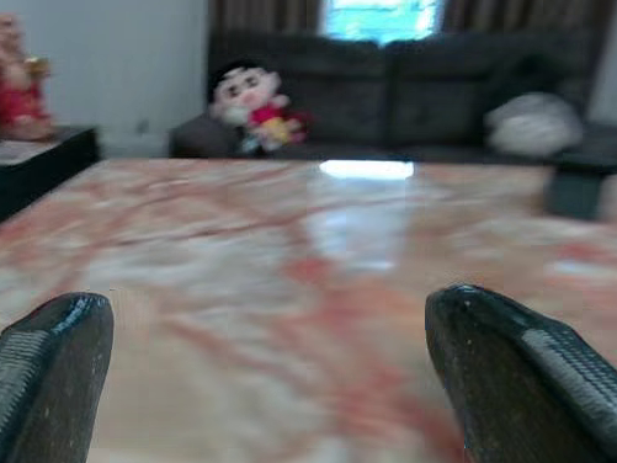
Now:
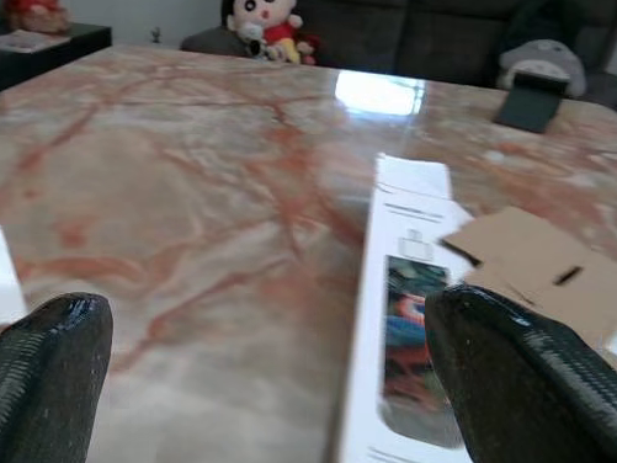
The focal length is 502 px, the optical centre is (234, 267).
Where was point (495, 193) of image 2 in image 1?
[595, 332]
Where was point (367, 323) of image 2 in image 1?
out of view
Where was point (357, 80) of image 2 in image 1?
[369, 175]
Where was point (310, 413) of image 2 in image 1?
out of view
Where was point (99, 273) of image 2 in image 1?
out of view
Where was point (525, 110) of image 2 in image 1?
[572, 198]
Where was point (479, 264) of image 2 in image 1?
out of view
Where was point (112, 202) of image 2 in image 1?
[112, 425]
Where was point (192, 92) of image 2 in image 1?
[193, 217]
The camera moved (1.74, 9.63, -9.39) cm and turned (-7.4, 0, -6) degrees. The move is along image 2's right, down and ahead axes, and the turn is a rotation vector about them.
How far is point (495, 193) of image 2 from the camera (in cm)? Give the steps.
Match in image 1: (595, 332)
Lens distortion: small
Corrected for the turn = (595, 332) rotated by (7.4, 0, 6) degrees = (585, 304)
Parallax in y = 304 - 193 = 111 px
Pixels from centre = 304 - 267 = 37 px
Depth = (focal length * move down - pixels from centre * move ahead) / parallax = (502 * 9.63 - 37 * (-9.39)) / 111 = (4834.26 - (-347.43)) / 111 = 5181.69 / 111 = 46.7 cm
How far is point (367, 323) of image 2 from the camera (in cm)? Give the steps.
Match in image 1: out of view, so can't triangulate
Estimated depth ~ 24.0 cm
